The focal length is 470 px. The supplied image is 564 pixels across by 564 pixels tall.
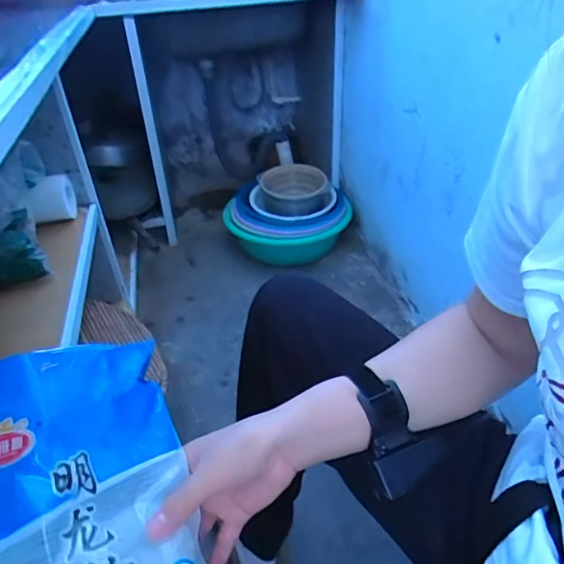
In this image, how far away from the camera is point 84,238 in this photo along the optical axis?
944 millimetres

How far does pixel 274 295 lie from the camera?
0.645 metres

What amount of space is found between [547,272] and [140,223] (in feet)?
4.927

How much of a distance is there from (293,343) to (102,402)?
328 mm

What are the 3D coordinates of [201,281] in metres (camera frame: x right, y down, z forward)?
(-0.256, -0.003, 1.507)

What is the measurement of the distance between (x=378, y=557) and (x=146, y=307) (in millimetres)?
886

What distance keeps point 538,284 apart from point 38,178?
831 millimetres

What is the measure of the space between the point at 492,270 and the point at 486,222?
0.115 feet

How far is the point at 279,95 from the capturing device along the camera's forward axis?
199.0cm

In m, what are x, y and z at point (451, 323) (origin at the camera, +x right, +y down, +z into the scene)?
(0.154, 0.038, 0.428)

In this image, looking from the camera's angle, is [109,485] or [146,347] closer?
[109,485]

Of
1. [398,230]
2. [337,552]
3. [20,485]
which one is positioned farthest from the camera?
[398,230]

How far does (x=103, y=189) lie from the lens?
159.2 centimetres

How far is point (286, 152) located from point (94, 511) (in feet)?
5.403

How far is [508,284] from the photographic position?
32.7cm

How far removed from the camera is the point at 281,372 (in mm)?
632

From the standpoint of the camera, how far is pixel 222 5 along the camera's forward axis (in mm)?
1430

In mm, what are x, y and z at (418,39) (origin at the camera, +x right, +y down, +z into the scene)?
(314, -556, 1058)

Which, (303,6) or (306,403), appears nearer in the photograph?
(306,403)

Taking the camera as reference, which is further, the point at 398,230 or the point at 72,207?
the point at 398,230

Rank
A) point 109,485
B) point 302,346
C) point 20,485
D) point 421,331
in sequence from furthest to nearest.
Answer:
point 302,346 → point 421,331 → point 109,485 → point 20,485

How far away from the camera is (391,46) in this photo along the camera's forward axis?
1105 mm

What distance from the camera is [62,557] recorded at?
299 mm
